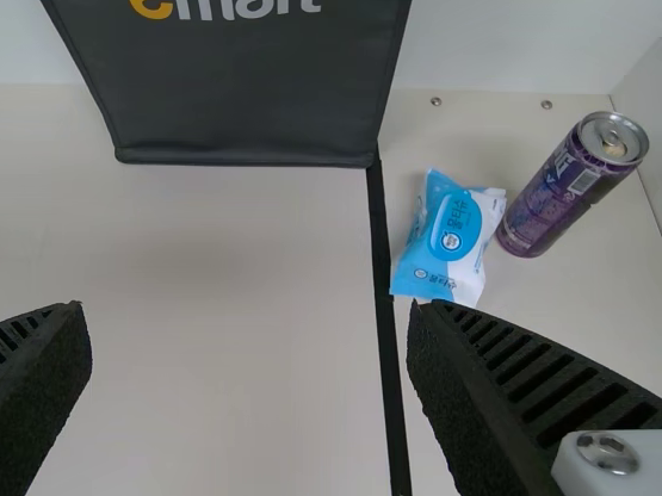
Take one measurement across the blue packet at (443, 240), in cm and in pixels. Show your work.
Real size ≈ 7.2 cm
Opposite edges: (411, 231), (483, 252)
Apparent size = √((483 - 411)² + (252 - 231)²) = 75 px
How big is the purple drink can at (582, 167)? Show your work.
Real size ≈ 15.8 cm
Opposite edges: (499, 243), (633, 122)
Apparent size = √((633 - 499)² + (243 - 122)²) = 181 px
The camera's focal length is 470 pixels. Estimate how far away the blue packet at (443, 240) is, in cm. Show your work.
Distance = focal length × real size / apparent size = 470 × 7.2 / 75 = 45.1 cm
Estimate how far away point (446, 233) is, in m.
0.44
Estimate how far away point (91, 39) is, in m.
0.39
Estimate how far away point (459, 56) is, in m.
0.55
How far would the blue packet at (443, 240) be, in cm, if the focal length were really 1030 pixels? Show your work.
Distance = focal length × real size / apparent size = 1030 × 7.2 / 75 = 98.9 cm
